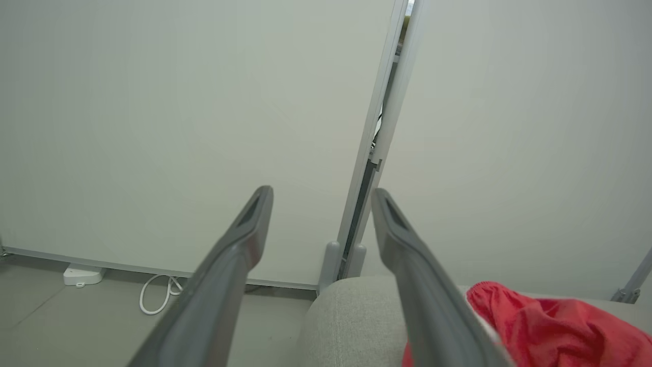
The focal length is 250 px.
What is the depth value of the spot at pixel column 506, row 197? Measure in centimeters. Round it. The camera is 72 centimeters from the spot at pixel column 506, row 197.
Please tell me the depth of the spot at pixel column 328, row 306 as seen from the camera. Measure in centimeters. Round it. Depth: 39 centimeters.
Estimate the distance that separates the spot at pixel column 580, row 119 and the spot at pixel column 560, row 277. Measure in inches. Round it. Best guess: 23 inches.
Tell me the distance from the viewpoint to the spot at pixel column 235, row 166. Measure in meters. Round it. Somewhere near 0.63 meters.
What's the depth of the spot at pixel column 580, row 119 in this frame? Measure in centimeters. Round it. Around 65 centimeters.
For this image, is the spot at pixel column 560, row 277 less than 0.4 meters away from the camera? No
